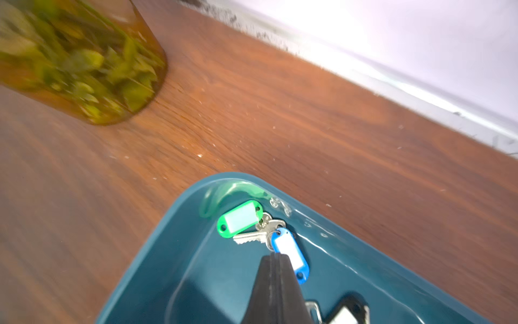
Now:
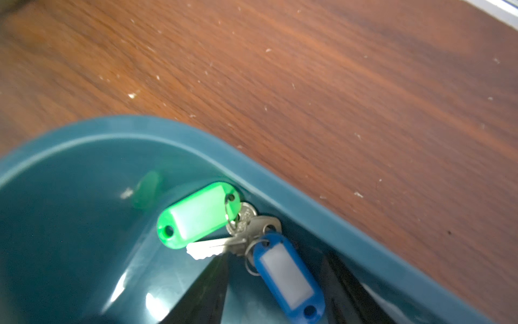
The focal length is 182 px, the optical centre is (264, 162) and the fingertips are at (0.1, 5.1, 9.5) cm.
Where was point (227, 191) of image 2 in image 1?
[255, 205]
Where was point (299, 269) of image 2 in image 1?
[296, 249]
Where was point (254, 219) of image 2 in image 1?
[270, 221]
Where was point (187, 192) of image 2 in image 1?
[233, 206]
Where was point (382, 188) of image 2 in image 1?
[342, 201]
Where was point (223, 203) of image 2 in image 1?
[254, 211]
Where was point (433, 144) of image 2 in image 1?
[369, 175]
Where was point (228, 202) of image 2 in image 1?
[256, 211]
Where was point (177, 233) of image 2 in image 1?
[228, 228]
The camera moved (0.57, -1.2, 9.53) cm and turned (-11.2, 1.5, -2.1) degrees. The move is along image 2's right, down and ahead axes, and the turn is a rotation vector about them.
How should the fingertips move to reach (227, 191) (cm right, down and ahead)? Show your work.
Match in image 1: (255, 205)
Lens distortion: small
With the camera's turn undone = (255, 205) rotated by (11.2, -1.5, 2.1) degrees = (250, 168)
Shift in x = 250 - 227 = 23 px
Pixels from centre = 250 - 264 = -14 px
Depth = (focal length × move right - pixels from centre × move ahead) / shift = (182 × 0.57 - (-14) × 9.53) / 23 = (103.74 - (-133.42)) / 23 = 237.16 / 23 = 10.3 cm
Right of the camera ≈ -2.2 cm
Down from the camera ≈ 1.5 cm
From the fingertips = (right, down, depth) - fingertips = (-2.2, 1.5, 10.3) - (0.1, 5.1, 9.5) = (-2.3, -3.6, 0.8) cm
Would the fingertips close on that exact spot? no
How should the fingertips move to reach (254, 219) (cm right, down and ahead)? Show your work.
Match in image 1: (270, 221)
Lens distortion: small, but non-square pixels can throw off triangulation
Estimated depth ≈ 10.0 cm
Right of the camera ≈ -0.6 cm
Down from the camera ≈ 2.9 cm
From the fingertips = (right, down, depth) - fingertips = (-0.6, 2.9, 10.0) - (0.1, 5.1, 9.5) = (-0.7, -2.2, 0.5) cm
Would the fingertips close on that exact spot? maybe
